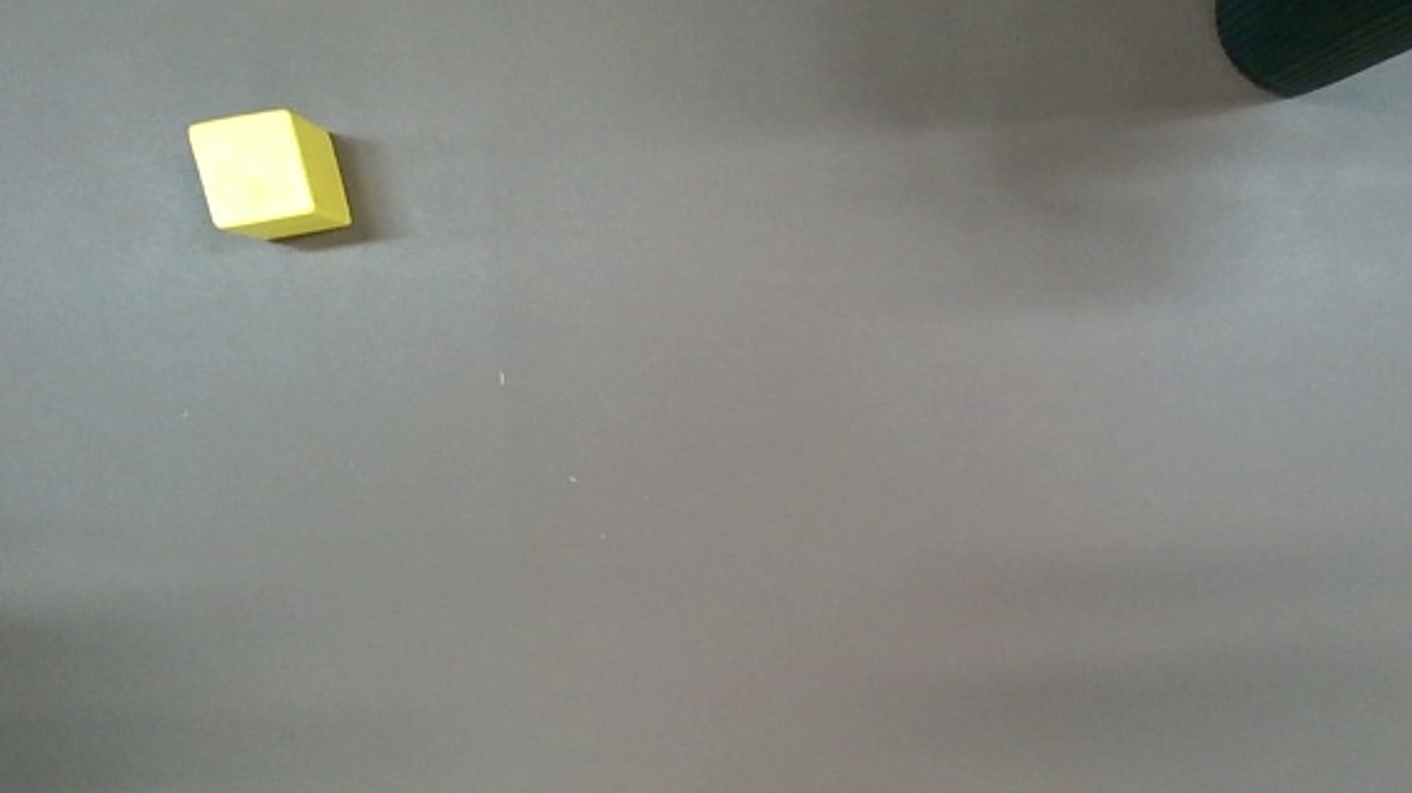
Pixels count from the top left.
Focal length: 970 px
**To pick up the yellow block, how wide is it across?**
6.2 cm.

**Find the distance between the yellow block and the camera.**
45.8 cm.

